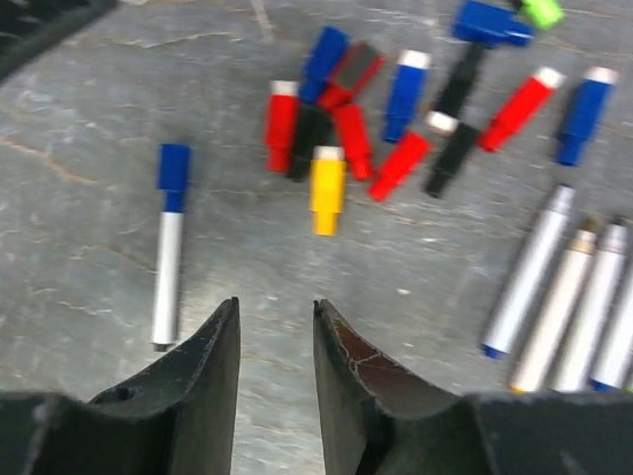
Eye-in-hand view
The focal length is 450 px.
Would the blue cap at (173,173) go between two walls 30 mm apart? yes
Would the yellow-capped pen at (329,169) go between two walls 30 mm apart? yes
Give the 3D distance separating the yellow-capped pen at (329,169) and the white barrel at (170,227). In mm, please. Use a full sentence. The real-world distance between the yellow-capped pen at (329,169) and the white barrel at (170,227) is approximately 82 mm.
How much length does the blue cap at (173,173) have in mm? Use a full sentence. In the real world, the longest dimension of the blue cap at (173,173) is about 33 mm.
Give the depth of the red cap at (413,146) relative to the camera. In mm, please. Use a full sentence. The camera sees the red cap at (413,146) at a depth of 198 mm.
